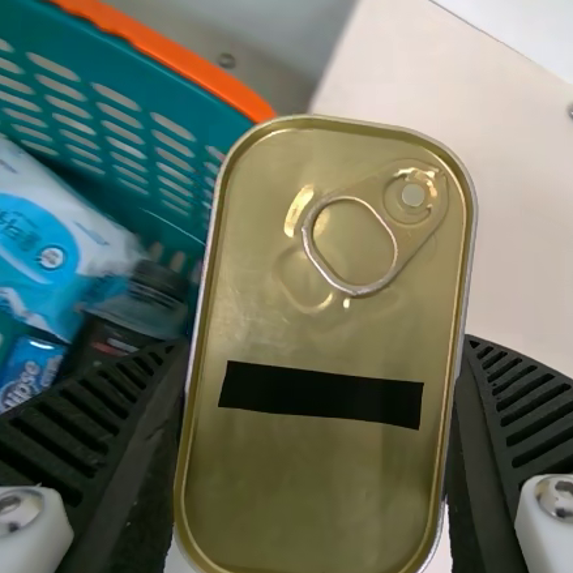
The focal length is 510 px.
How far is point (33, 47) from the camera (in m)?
0.262
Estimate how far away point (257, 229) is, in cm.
11.6
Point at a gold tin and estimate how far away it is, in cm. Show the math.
Location: (308, 509)
Edge pixels: (193, 344), (456, 375)
Apparent size = sqrt((456 - 193)^2 + (375 - 344)^2) = 265 px
Actual size ≈ 5.8 cm
Depth = focal length * actual size / apparent size = 510 * 5.8 / 265 = 11.2 cm
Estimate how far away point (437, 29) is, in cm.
34.0
